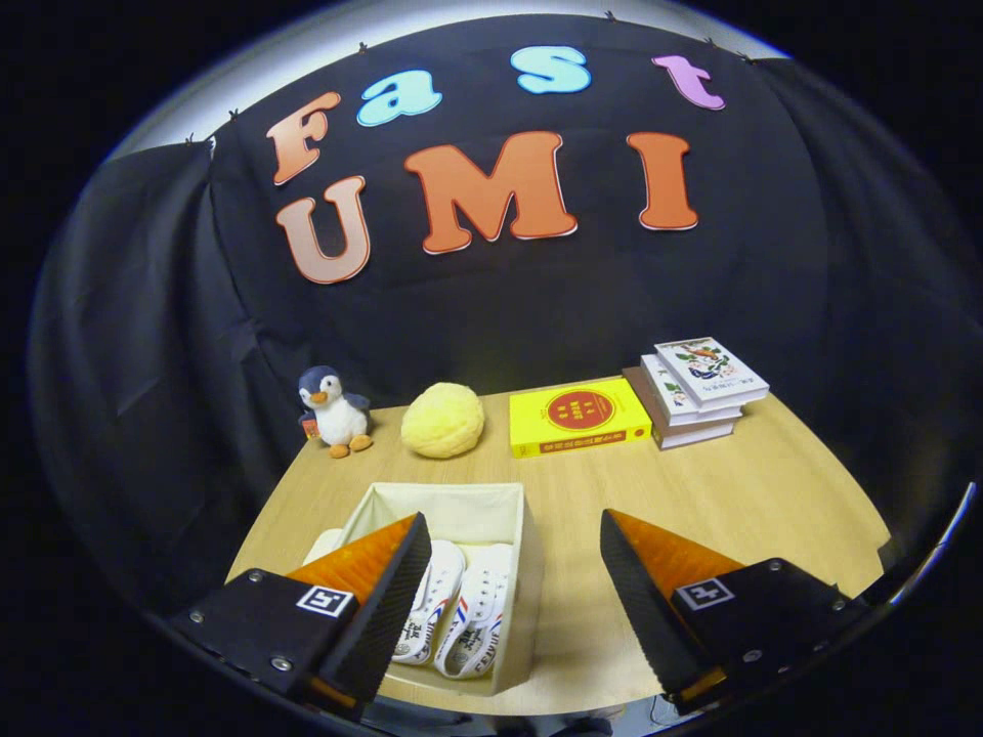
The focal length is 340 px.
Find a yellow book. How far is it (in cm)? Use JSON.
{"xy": [569, 418], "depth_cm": 62.1}
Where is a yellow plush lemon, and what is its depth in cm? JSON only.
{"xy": [442, 423], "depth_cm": 59.2}
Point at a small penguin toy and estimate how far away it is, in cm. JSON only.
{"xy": [338, 407], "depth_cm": 66.4}
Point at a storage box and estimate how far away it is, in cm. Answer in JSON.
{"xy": [479, 513], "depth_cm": 36.5}
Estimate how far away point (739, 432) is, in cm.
53.5
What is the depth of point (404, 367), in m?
0.926
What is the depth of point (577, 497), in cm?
48.9
